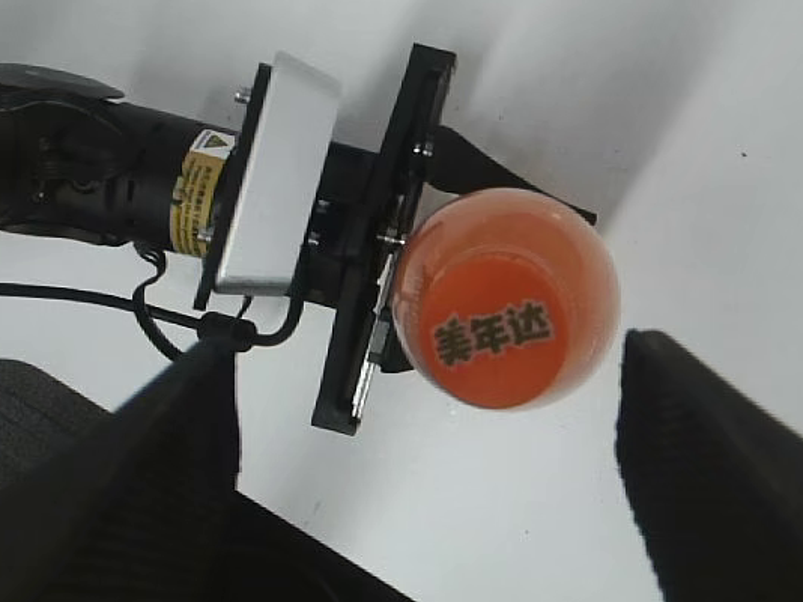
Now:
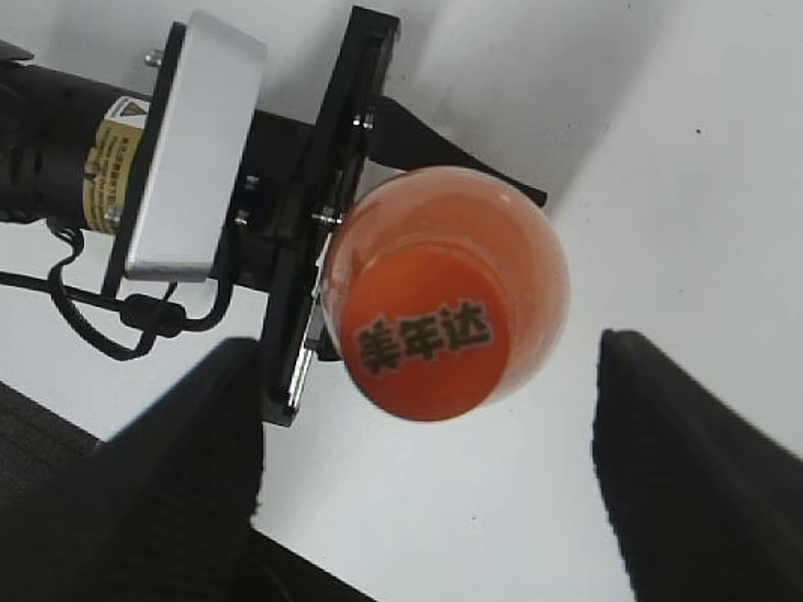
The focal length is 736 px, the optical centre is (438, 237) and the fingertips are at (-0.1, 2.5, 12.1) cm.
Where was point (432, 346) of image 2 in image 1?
[499, 341]
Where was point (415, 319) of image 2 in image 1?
[484, 318]
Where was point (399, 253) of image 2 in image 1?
[467, 262]
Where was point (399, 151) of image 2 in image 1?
[456, 175]
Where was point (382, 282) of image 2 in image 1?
[454, 285]
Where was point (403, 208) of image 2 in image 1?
[467, 225]
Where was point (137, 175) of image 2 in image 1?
[228, 200]
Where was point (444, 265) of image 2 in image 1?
[509, 271]
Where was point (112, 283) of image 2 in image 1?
[203, 297]
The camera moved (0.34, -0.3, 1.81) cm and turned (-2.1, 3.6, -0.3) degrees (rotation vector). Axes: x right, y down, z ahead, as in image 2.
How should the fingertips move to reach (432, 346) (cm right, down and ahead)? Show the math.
Match in image 1: (499, 341)
Lens distortion: small
With the camera's turn undone = (499, 341) rotated by (2.1, -3.6, 0.3) degrees = (452, 314)
Shift in y = 314 - 346 = -32 px
Pixels from centre = 314 - 237 = 77 px
Depth = (focal length * move down - pixels from centre * move ahead) / shift = (736 * (-0.3) - 77 * 1.81) / (-32) = (-220.8 - 139.37) / (-32) = -360.17 / (-32) = 11.3 cm
Right of the camera = (x - centre x) * depth / focal length = (432 - 438) * 11.3 / 736 = -0.1 cm
Down from the camera = (y - centre y) * depth / focal length = (346 - 237) * 11.3 / 736 = 1.7 cm
Offset = (right, down, depth) - fingertips = (-0.1, 1.7, 11.3) - (-0.1, 2.5, 12.1) = (0.0, -0.8, -0.8) cm
Is that point where the fingertips would close? maybe
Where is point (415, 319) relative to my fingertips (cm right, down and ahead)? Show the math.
Match in image 1: (484, 318)
Lens distortion: small
With the camera's turn undone = (484, 318) rotated by (2.1, -3.6, 0.3) degrees = (437, 291)
Shift in y = 291 - 319 = -28 px
Pixels from centre = 291 - 237 = 54 px
Depth = (focal length * move down - pixels from centre * move ahead) / shift = (736 * (-0.3) - 54 * 1.81) / (-28) = (-220.8 - 97.74) / (-28) = -318.54 / (-28) = 11.4 cm
Right of the camera = (x - centre x) * depth / focal length = (415 - 438) * 11.4 / 736 = -0.4 cm
Down from the camera = (y - centre y) * depth / focal length = (319 - 237) * 11.4 / 736 = 1.3 cm
Offset = (right, down, depth) - fingertips = (-0.4, 1.3, 11.4) - (-0.1, 2.5, 12.1) = (-0.3, -1.2, -0.7) cm
Is that point where the fingertips would close? maybe
